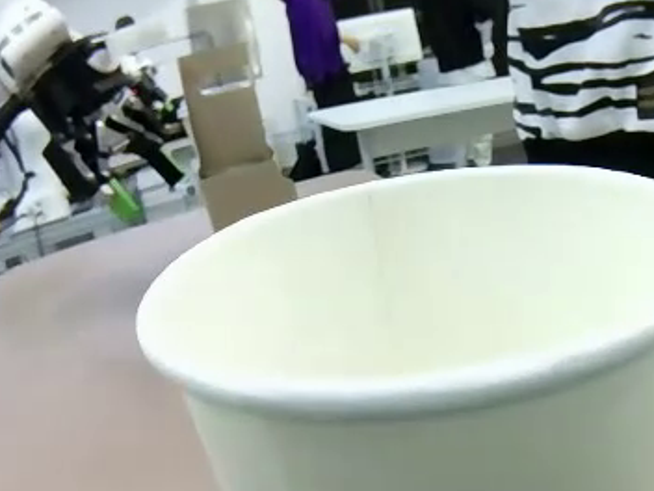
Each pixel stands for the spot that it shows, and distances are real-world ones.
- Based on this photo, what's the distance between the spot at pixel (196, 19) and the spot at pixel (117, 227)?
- 183.7 inches
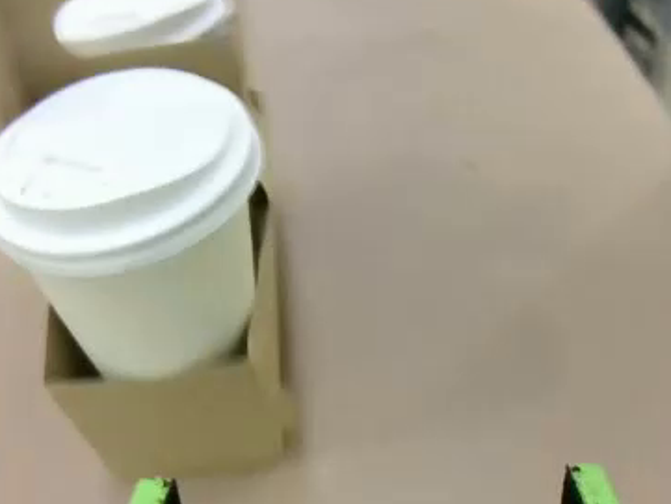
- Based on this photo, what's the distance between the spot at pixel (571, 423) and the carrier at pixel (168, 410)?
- 7.6 inches
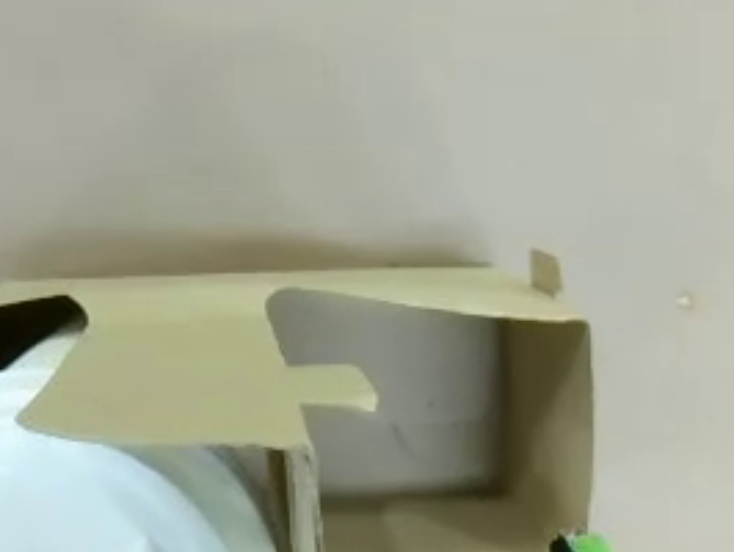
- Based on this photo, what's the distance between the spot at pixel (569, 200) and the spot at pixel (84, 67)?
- 7.2 inches
